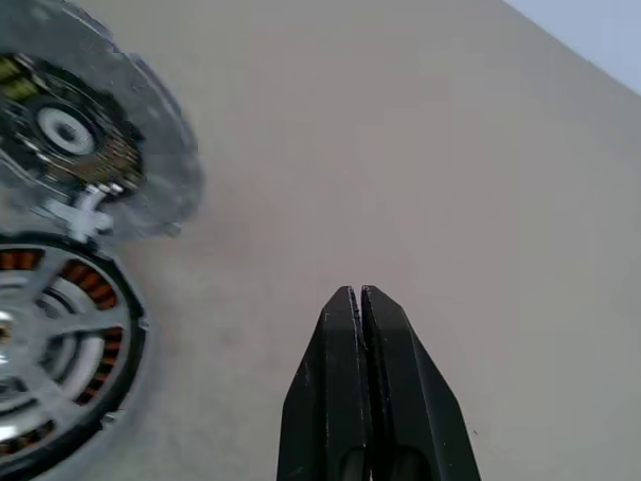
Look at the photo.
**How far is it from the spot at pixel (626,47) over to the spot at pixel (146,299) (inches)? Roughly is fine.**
The distance is about 22 in.

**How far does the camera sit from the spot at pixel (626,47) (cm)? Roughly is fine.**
I'd estimate 47 cm.

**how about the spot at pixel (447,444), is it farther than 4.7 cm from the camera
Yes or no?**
yes

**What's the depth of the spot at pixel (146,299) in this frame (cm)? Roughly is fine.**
16 cm.

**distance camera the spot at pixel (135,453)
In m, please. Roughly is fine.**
Roughly 0.14 m.

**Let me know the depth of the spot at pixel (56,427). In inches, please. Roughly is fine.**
5 in or so.

